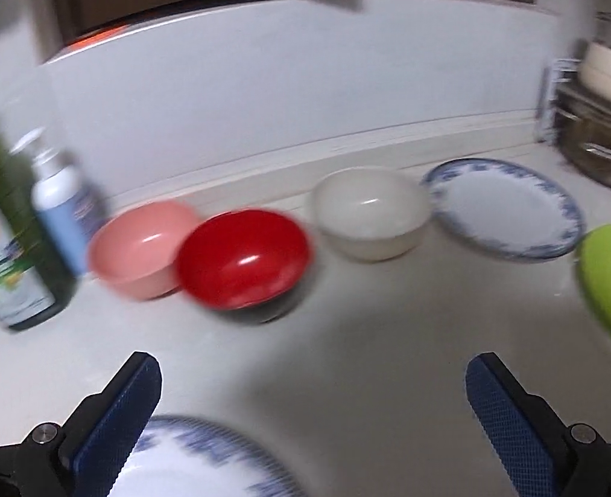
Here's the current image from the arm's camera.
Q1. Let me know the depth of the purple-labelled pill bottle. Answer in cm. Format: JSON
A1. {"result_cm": null}

